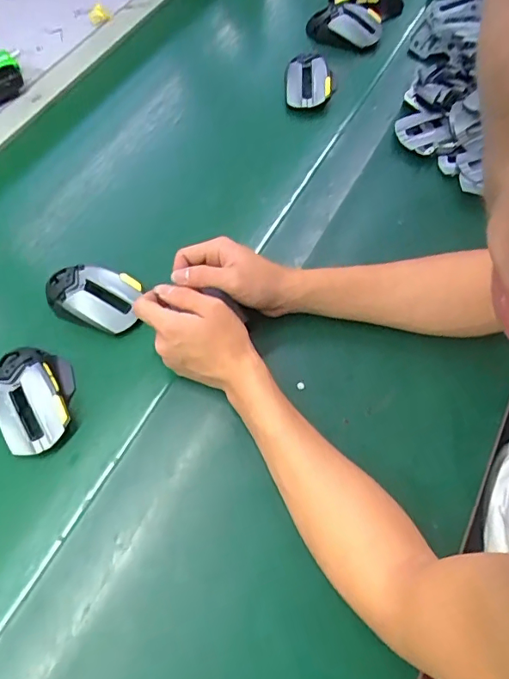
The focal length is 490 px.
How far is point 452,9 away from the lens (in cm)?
72.4

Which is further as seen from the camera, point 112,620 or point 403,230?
point 403,230

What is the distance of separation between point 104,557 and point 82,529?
0.097ft

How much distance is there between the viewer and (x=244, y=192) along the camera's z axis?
1087 millimetres

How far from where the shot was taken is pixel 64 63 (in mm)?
752

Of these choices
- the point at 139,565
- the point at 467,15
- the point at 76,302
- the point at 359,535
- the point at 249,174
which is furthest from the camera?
the point at 249,174

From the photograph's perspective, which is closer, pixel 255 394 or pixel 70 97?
pixel 255 394

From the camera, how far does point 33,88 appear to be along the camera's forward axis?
72.6 centimetres

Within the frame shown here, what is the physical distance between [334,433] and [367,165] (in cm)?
35.5

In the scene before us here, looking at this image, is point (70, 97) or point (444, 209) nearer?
point (444, 209)

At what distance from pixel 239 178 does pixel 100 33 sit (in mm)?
377

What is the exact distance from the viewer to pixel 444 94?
0.626m

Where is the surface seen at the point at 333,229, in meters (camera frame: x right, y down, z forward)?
(0.092, -0.129, 0.580)

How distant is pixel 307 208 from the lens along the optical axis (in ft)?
1.958

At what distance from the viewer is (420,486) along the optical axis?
0.446m

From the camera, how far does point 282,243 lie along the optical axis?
562 mm

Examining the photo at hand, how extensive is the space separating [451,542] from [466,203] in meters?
0.385

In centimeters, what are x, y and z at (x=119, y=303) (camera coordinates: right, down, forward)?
(-14.0, -3.7, 51.1)

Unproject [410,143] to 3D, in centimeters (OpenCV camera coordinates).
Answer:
(19.6, -24.7, 62.2)

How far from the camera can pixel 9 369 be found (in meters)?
0.469

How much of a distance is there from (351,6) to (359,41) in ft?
0.188

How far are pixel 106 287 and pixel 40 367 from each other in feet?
0.341

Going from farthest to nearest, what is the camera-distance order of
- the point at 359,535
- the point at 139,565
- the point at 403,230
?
1. the point at 403,230
2. the point at 139,565
3. the point at 359,535
